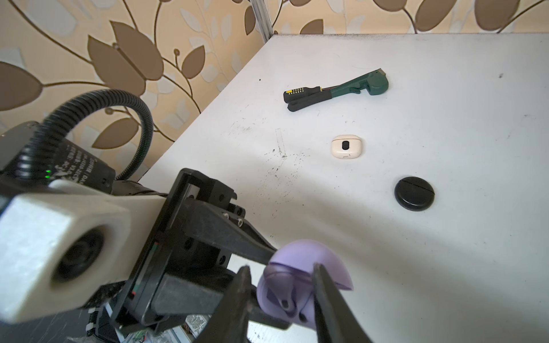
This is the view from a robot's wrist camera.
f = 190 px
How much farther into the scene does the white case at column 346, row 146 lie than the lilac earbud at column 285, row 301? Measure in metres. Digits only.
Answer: 0.245
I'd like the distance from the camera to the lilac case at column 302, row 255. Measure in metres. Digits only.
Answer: 0.102
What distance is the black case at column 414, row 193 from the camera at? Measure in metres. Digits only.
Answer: 0.279
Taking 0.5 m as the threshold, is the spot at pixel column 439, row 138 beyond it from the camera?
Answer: no
